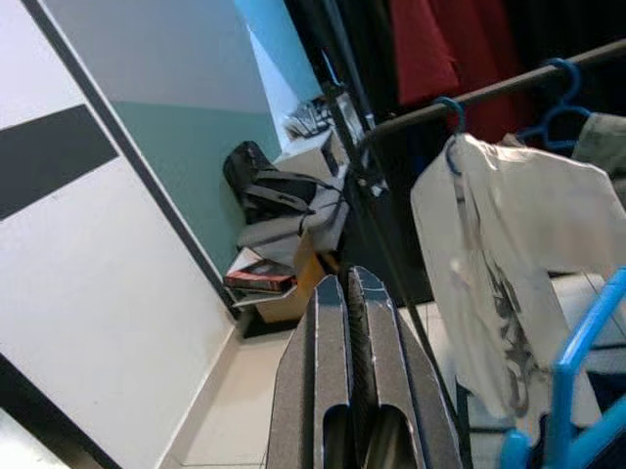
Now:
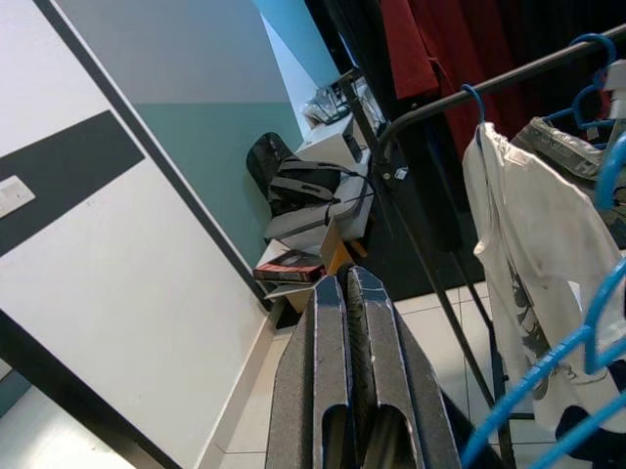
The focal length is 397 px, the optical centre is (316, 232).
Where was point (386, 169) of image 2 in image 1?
[363, 176]
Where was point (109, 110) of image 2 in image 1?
[84, 105]
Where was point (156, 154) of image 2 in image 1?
[131, 153]
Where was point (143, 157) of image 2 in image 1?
[116, 155]
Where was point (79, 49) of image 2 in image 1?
[57, 40]
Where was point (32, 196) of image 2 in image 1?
out of view
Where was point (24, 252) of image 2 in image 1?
out of view
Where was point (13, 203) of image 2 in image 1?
out of view
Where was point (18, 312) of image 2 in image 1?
out of view
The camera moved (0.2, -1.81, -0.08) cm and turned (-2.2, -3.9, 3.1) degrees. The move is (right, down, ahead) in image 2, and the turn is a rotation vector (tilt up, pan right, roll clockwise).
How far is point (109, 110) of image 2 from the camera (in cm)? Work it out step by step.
In image 1: (84, 105)
Lens distortion: small
With the camera's turn undone = (84, 105) rotated by (2.2, 3.9, -3.1) degrees = (110, 105)
Disparity in y = 105 − 110 = -5 px, too small to triangulate
Depth by eye ≈ 131.8 cm
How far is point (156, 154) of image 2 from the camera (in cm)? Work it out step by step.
In image 1: (131, 153)
Lens distortion: small
With the camera's turn undone = (131, 153) rotated by (2.2, 3.9, -3.1) degrees = (157, 149)
Disparity in y = 149 − 154 = -5 px, too small to triangulate
Depth by eye ≈ 145.9 cm
